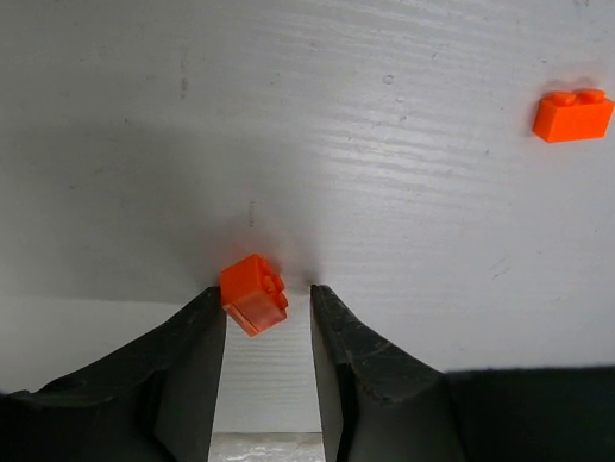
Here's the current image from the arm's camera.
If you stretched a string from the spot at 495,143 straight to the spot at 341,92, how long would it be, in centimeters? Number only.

4.8

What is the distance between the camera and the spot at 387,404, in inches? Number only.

1.6

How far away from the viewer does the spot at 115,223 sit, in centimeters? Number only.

12.7

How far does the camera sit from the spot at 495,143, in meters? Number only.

0.133

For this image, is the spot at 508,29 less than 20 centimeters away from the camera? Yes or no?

Yes.

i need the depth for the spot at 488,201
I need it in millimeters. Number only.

144

